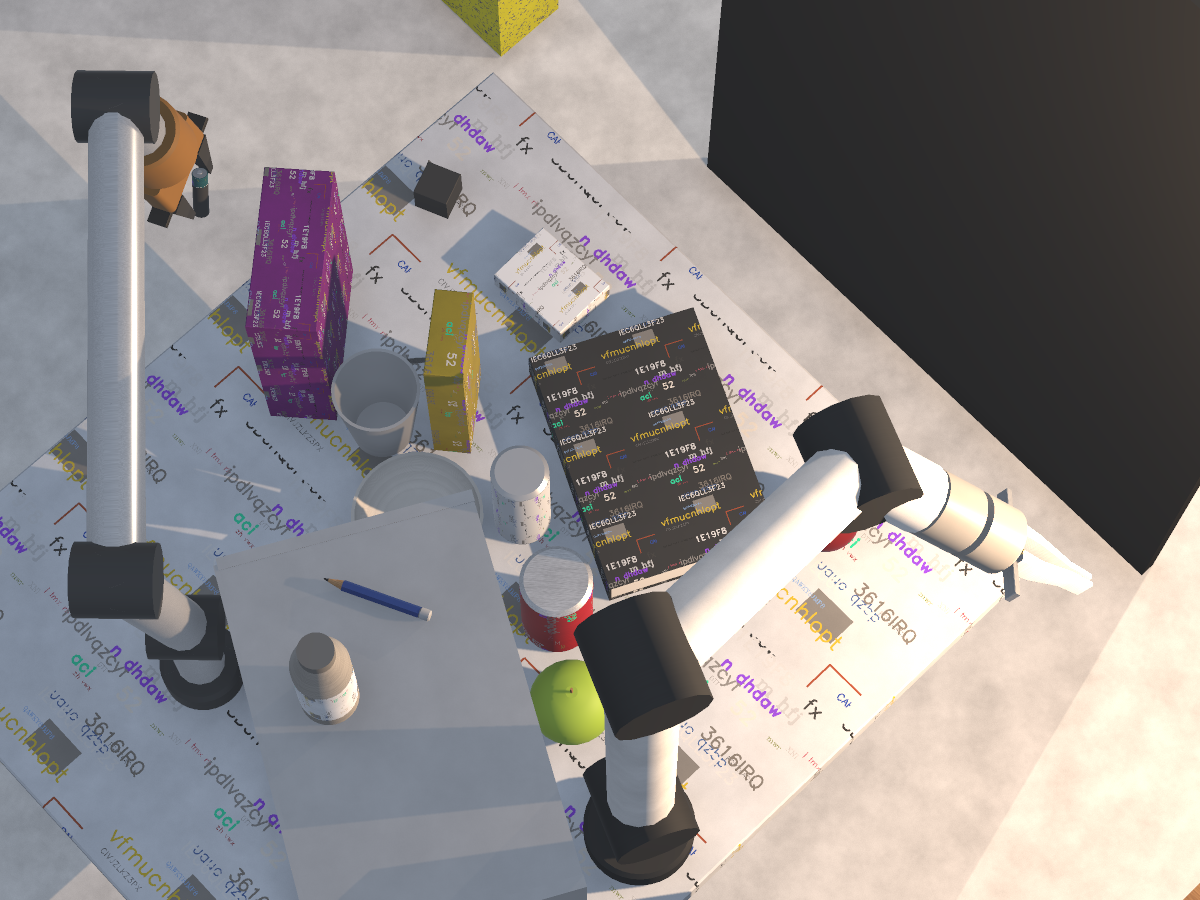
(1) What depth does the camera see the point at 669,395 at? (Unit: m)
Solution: 2.79 m
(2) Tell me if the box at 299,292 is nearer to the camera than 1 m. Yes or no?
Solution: no
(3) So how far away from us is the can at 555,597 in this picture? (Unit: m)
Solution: 2.64 m
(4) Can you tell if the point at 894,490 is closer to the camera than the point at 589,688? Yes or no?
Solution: yes
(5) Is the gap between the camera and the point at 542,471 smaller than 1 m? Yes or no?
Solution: no
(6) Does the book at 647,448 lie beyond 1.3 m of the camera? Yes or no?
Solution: yes
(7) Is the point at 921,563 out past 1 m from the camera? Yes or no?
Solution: yes
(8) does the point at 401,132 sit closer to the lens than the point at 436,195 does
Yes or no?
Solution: no
